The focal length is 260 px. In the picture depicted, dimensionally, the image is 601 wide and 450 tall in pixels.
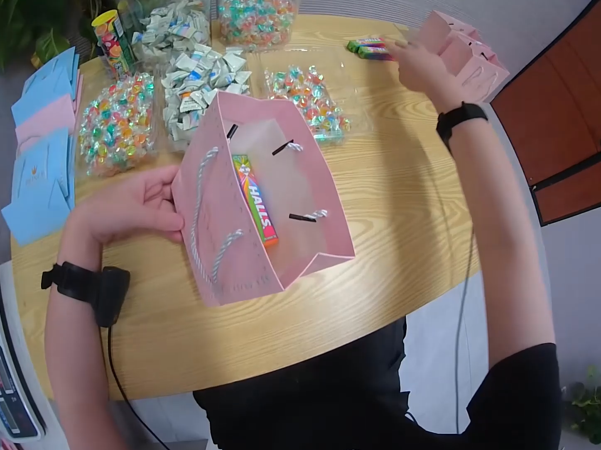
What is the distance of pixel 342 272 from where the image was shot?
304 millimetres

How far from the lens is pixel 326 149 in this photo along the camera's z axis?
1.121ft

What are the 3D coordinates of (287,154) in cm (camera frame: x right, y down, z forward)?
(-1.1, -6.1, 21.8)

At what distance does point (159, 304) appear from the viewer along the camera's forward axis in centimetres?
24.9

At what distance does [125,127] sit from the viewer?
236mm

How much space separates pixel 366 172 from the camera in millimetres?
338

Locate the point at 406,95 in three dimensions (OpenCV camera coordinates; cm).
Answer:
(20.1, -24.3, 40.6)

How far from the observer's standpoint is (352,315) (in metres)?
0.297

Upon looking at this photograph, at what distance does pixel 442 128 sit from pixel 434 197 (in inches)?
4.67

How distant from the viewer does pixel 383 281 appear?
1.032 ft

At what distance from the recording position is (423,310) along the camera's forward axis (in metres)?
0.467

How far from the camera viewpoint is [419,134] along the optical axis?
1.262 feet

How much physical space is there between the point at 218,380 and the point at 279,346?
86 millimetres

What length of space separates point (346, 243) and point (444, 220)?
0.852ft

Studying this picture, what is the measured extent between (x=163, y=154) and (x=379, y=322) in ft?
1.149

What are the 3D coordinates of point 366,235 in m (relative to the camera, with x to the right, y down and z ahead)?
(0.085, 0.013, 0.323)

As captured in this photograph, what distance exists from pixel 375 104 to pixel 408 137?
0.079 m

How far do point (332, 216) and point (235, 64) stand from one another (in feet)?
0.807
